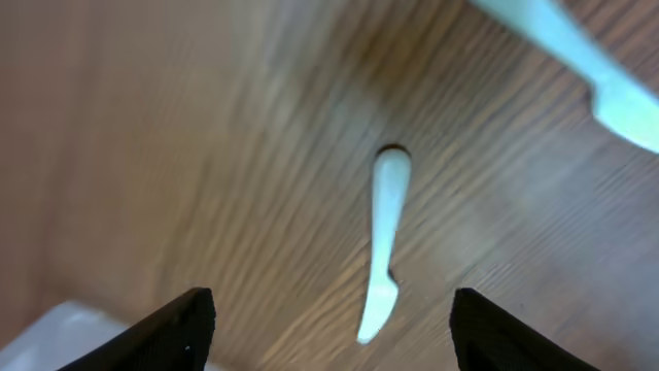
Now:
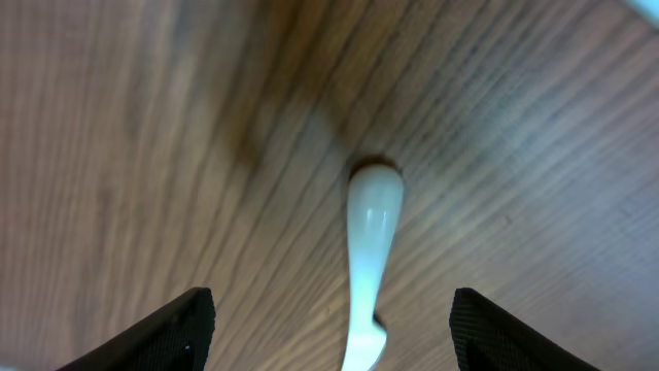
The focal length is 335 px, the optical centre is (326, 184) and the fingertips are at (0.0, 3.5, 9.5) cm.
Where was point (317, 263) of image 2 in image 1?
[349, 224]
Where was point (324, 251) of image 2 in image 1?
[355, 214]
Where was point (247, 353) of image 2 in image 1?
[287, 307]
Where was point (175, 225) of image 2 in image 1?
[251, 191]
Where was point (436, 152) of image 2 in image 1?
[433, 141]
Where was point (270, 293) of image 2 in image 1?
[311, 250]
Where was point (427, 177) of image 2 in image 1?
[428, 159]
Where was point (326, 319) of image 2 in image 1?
[352, 275]
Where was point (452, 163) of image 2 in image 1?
[445, 148]
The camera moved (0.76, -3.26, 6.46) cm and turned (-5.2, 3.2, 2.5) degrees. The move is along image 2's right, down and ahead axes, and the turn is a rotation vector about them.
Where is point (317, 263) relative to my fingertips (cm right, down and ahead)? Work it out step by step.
In image 1: (349, 224)
Lens distortion: small
Without the rotation = (349, 224) rotated by (5.2, -3.2, -2.5) degrees = (331, 193)
Parallax in y = 193 - 263 = -70 px
Pixels from centre = 193 - 184 = 9 px
Depth = (focal length * move down - pixels from centre * move ahead) / parallax = (335 * (-3.26) - 9 * 6.46) / (-70) = (-1092.1 - 58.14) / (-70) = -1150.24 / (-70) = 16.4 cm
Right of the camera = (x - centre x) * depth / focal length = (317 - 326) * 16.4 / 335 = -0.4 cm
Down from the camera = (y - centre y) * depth / focal length = (263 - 184) * 16.4 / 335 = 3.9 cm
Offset = (right, down, depth) - fingertips = (-0.4, 3.9, 16.4) - (0.0, 3.5, 9.5) = (-0.4, 0.4, 6.9) cm
Between the fingers? no
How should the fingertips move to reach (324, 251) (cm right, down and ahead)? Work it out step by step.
In image 1: (355, 214)
Lens distortion: small
Without the rotation = (355, 214) rotated by (5.2, -3.2, -2.5) degrees = (337, 183)
Parallax in y = 183 - 251 = -68 px
Pixels from centre = 183 - 184 = -1 px
Depth = (focal length * move down - pixels from centre * move ahead) / parallax = (335 * (-3.26) - (-1) * 6.46) / (-68) = (-1092.1 - (-6.46)) / (-68) = -1085.64 / (-68) = 16.0 cm
Right of the camera = (x - centre x) * depth / focal length = (324 - 326) * 16.0 / 335 = -0.1 cm
Down from the camera = (y - centre y) * depth / focal length = (251 - 184) * 16.0 / 335 = 3.2 cm
Offset = (right, down, depth) - fingertips = (-0.1, 3.2, 16.0) - (0.0, 3.5, 9.5) = (-0.1, -0.3, 6.5) cm
Between the fingers? no
